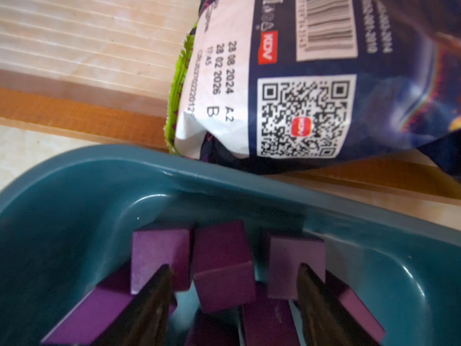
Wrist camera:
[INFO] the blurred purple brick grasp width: 0.028 meters
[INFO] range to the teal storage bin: 0.080 meters
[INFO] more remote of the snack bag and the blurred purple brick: the blurred purple brick
